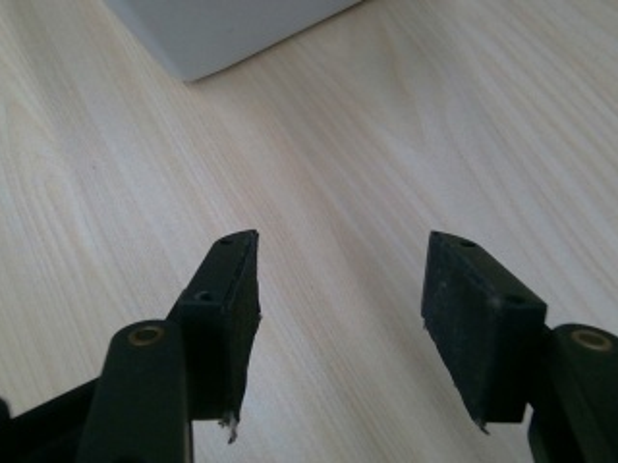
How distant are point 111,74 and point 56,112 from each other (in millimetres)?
36

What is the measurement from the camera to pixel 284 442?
0.183 meters

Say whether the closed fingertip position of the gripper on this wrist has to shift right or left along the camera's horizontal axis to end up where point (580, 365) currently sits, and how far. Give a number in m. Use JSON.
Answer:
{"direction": "right", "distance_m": 0.033}

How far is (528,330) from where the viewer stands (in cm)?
7.1

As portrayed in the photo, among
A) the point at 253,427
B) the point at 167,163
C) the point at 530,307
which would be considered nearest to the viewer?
the point at 530,307

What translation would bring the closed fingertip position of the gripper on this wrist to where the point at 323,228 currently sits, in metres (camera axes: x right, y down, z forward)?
(0.000, -0.008, 0.085)

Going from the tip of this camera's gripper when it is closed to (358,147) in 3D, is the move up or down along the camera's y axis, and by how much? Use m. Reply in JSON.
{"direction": "up", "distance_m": 0.047}

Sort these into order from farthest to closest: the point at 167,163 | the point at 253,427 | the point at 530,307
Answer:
the point at 167,163
the point at 253,427
the point at 530,307

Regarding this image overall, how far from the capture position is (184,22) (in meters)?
0.166

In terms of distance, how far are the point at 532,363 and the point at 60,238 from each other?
213mm

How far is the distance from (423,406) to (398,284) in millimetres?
53

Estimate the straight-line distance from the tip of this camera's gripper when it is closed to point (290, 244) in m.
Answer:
0.086

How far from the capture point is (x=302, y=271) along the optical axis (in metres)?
0.195

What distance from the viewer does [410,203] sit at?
0.196m

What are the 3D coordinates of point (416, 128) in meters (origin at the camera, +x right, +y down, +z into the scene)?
(0.051, -0.049, 0.201)

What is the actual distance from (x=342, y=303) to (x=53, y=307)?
5.56 inches

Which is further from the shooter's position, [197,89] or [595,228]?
[197,89]

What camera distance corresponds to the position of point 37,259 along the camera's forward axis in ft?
0.680

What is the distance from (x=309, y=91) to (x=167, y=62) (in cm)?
6.8

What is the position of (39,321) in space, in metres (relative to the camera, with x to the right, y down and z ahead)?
(-0.132, 0.044, 0.202)

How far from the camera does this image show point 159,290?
19.9 cm

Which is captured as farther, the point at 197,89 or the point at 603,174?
the point at 197,89

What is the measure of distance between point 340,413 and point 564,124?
0.166m

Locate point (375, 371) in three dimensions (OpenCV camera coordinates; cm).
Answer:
(2.9, 6.2, 18.5)

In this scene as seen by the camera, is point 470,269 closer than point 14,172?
Yes

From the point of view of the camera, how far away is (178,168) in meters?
0.208

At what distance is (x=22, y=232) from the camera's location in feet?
0.690
